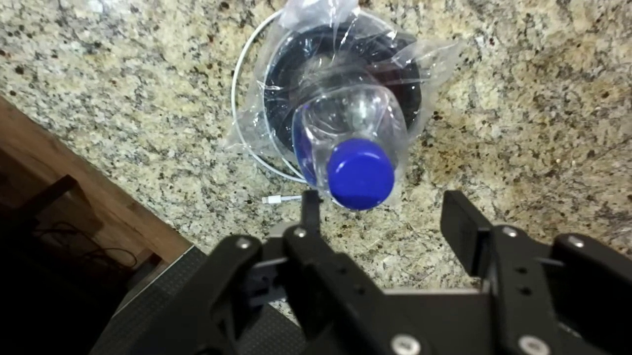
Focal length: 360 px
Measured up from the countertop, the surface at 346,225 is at 0.0 centimeters.
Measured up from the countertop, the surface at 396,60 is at 3.5 centimeters.
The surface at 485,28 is 0.0 centimeters above the countertop.
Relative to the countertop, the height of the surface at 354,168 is 17.7 centimeters.
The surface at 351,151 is 17.4 centimeters above the countertop.
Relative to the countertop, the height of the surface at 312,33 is 3.2 centimeters.
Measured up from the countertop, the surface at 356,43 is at 3.1 centimeters.
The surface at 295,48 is 3.6 centimeters above the countertop.
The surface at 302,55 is 3.5 centimeters above the countertop.
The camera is 31.7 centimeters above the countertop.
